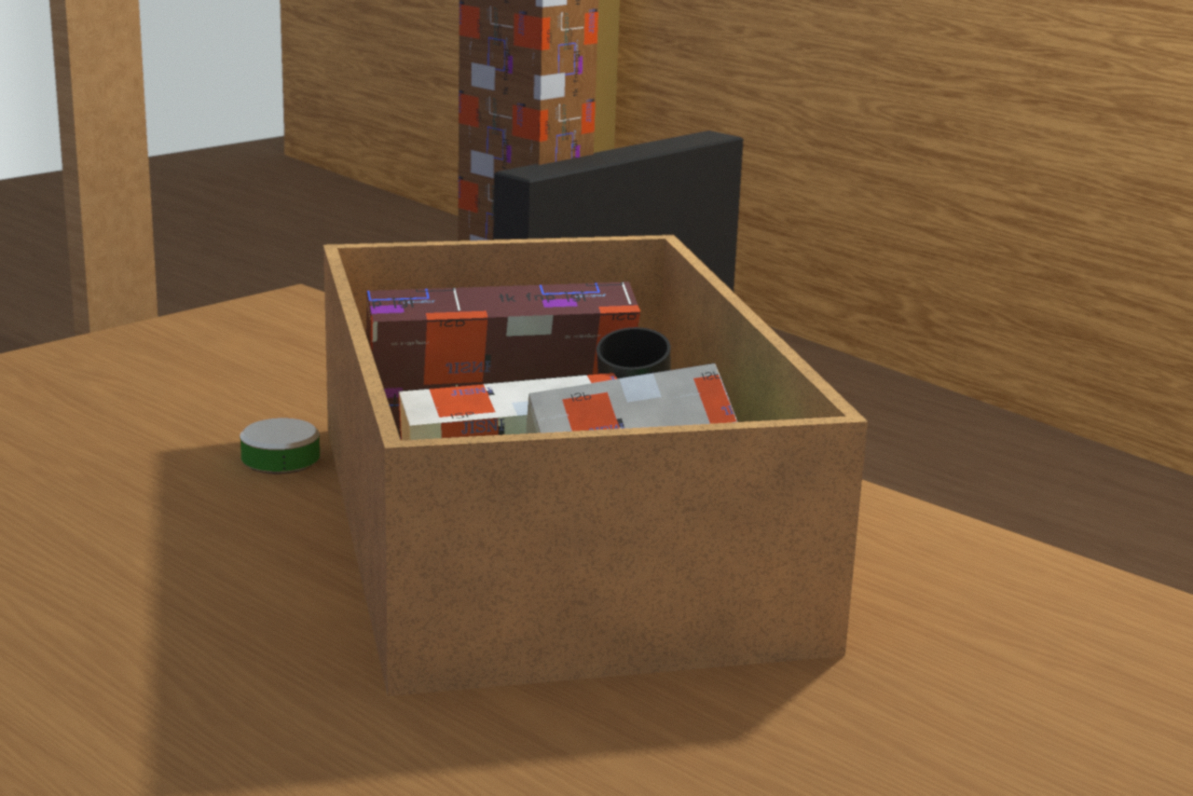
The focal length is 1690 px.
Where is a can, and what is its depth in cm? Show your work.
Location: (280, 446)
Edges: (240, 446), (319, 446)
Size in pixels = 319 − 240 = 79 px
True size ≈ 8.3 cm
Distance = focal length × true size ÷ size in pixels = 1690 × 8.3 ÷ 79 = 177.6 cm
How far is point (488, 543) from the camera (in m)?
1.362
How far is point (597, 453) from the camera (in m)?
1.356
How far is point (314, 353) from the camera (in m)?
2.187
